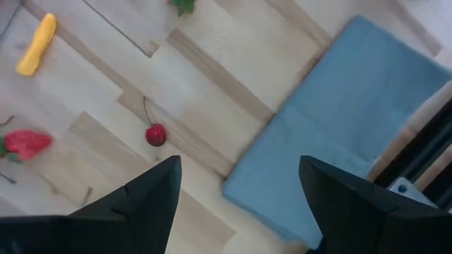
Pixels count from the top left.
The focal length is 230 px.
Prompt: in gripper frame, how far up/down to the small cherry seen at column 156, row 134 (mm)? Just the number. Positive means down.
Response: 34

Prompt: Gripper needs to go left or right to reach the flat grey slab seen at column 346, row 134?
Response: right

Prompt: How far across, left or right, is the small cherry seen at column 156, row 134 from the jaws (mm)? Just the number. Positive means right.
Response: -79

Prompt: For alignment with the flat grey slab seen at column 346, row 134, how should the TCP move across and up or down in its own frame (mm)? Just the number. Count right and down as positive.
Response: (121, 39)

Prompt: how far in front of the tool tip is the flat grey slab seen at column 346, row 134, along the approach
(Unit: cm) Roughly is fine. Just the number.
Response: 13

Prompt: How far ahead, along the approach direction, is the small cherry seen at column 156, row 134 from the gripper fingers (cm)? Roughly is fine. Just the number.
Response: 12

